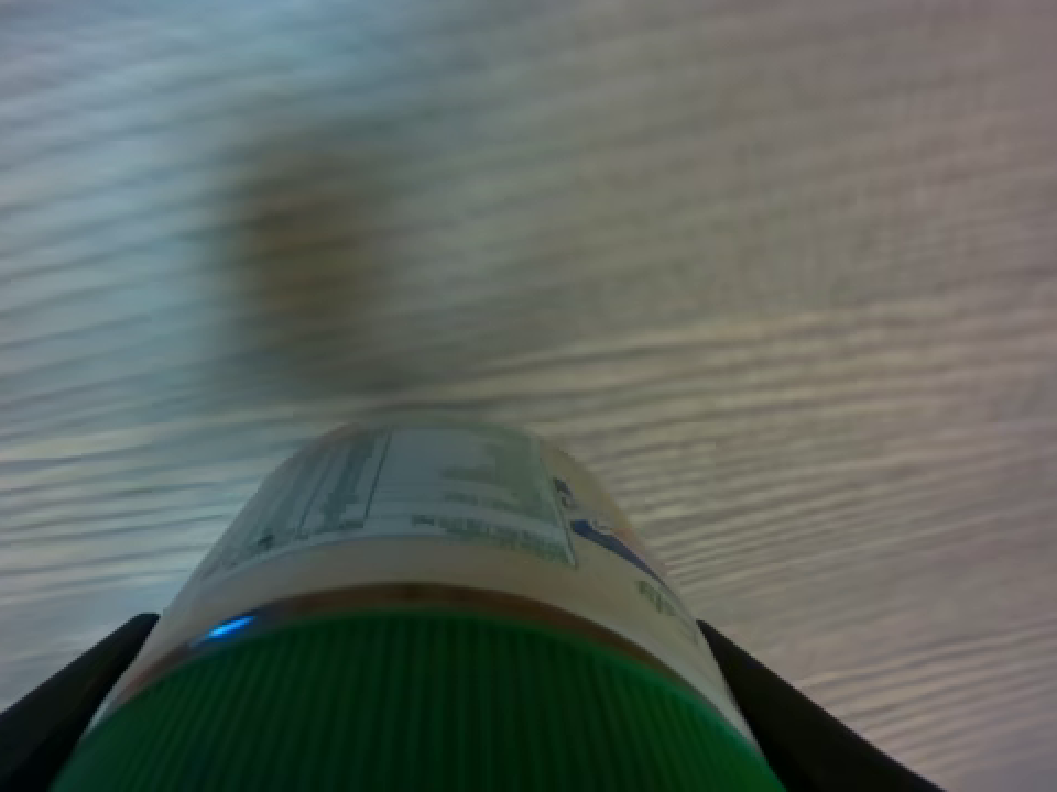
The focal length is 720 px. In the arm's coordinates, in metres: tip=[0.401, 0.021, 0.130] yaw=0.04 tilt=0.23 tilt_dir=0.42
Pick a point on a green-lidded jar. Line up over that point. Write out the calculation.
Green-lidded jar: pixel (426, 634)
Where the gripper would land: (337, 364)
Offset right in the picture ≈ -0.005 m (measured in the arm's xy plane; from this camera angle, the point appears right of the landing spot)
Offset up in the picture ≈ 0.024 m (measured in the arm's xy plane; from this camera angle, the point appears below the landing spot)
Picture right, in the arm's axes = (cos(yaw), sin(yaw)) = (cos(0.04), sin(0.04)) = (0.999, 0.040)
Picture up, in the arm's axes = (-sin(yaw), cos(yaw)) = (-0.040, 0.999)
Move = offset right · picture right + offset up · picture up = -0.005 · (0.999, 0.040) + 0.024 · (-0.040, 0.999) = (-0.006, 0.024) m
Target = tip + move = (0.401, 0.021) + (-0.006, 0.024) = (0.395, 0.045) m
Distance to move = √((-0.006)² + 0.024²) = 0.025 m
Lined up to begin with (within 0.02 m)? 0.025 ≥ 0.02, so no
